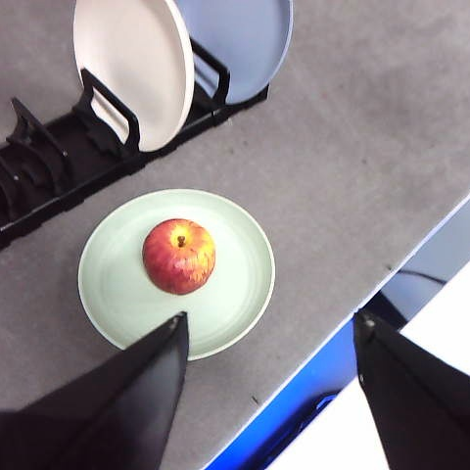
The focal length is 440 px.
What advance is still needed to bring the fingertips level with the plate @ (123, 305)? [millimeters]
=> approximately 289 mm
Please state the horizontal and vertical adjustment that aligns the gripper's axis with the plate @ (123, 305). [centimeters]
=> left by 15.2 cm, down by 15.7 cm
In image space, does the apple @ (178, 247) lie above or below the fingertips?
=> above
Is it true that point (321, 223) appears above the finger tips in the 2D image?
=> yep
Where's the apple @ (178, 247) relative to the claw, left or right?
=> left
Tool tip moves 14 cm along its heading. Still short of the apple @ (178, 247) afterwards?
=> yep
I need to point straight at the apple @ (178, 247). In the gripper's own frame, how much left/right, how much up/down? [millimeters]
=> left by 91 mm, down by 91 mm
